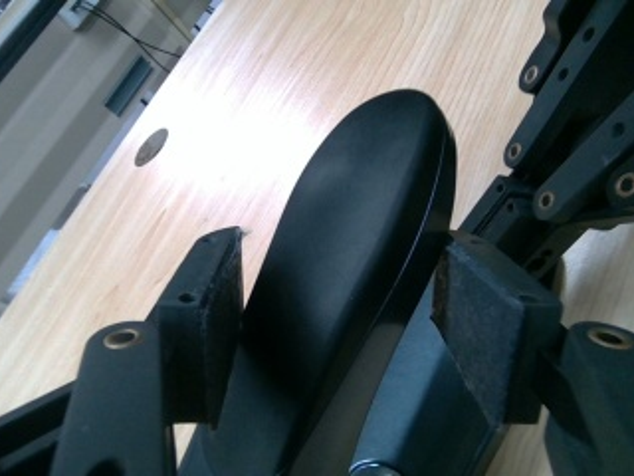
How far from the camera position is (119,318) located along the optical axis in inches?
12.29

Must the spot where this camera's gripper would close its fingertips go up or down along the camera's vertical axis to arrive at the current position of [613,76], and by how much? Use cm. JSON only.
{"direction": "up", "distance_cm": 4.8}

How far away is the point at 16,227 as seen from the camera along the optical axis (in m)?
1.239

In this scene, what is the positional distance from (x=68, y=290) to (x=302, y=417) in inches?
14.77

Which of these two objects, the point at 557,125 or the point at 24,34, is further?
the point at 24,34

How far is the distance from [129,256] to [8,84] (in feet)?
3.801

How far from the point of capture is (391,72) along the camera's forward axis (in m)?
0.281

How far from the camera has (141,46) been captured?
1372 millimetres

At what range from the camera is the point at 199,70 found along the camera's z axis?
1.560 ft

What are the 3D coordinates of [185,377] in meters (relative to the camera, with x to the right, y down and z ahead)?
(-0.023, 0.025, 0.075)

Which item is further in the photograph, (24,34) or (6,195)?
(6,195)

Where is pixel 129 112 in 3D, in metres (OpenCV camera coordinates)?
(-0.636, -0.426, 1.422)

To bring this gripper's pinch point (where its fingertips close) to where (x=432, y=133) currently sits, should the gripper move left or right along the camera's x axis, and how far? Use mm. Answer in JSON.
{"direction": "right", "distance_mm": 18}

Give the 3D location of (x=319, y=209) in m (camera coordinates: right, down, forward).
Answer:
(0.000, -0.006, 0.094)

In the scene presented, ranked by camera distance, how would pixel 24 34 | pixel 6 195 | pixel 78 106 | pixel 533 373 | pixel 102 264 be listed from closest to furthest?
pixel 533 373 < pixel 102 264 < pixel 24 34 < pixel 6 195 < pixel 78 106

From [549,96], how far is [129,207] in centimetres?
36.7

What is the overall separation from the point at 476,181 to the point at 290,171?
0.125 metres

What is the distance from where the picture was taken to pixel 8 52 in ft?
2.952

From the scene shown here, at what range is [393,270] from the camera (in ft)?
0.266

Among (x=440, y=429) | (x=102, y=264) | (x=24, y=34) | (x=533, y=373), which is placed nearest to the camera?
(x=533, y=373)

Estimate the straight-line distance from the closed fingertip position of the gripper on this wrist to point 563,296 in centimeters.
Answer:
9.8

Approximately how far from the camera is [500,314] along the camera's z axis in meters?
0.074

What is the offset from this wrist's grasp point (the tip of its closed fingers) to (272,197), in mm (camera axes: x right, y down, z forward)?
(-34, -34, 170)

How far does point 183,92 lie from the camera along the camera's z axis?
46.9 cm

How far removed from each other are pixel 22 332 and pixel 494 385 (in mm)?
443

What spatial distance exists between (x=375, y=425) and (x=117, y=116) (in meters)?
1.497

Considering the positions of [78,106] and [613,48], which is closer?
[613,48]
